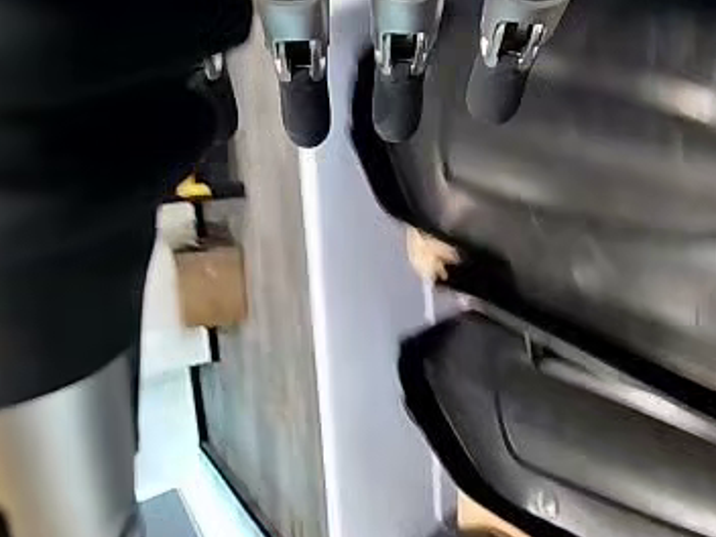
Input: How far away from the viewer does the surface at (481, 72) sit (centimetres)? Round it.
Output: Approx. 15cm.
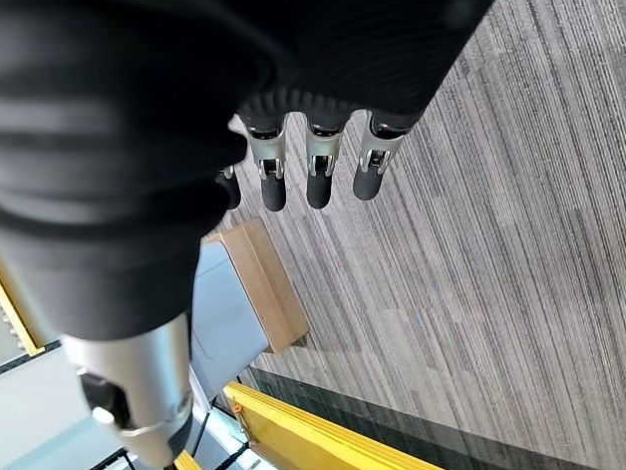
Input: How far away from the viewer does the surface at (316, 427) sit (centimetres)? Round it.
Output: Approx. 97cm.
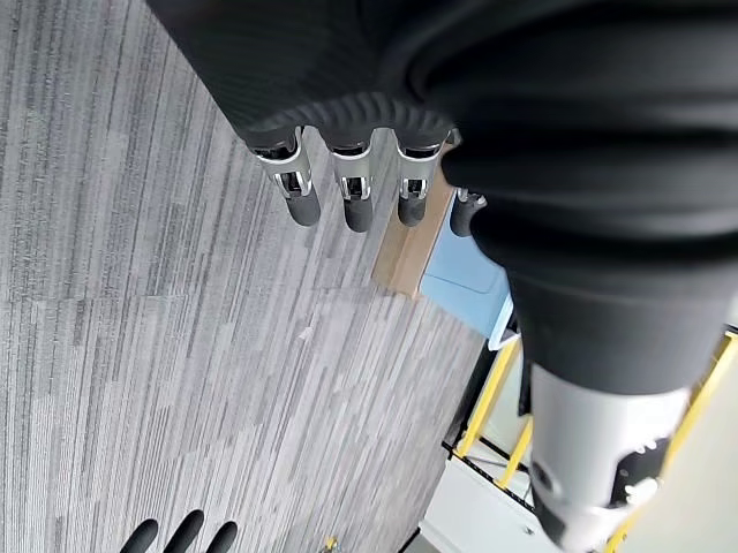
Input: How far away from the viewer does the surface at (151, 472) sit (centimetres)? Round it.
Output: Approx. 68cm.
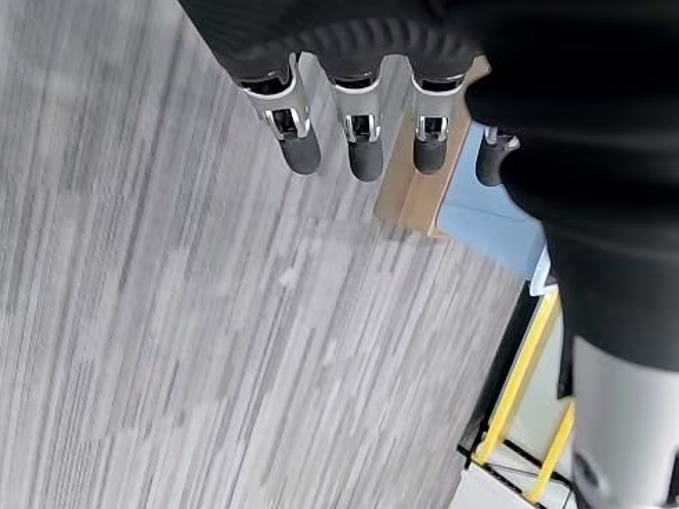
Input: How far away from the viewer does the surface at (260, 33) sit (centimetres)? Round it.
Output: Approx. 9cm.
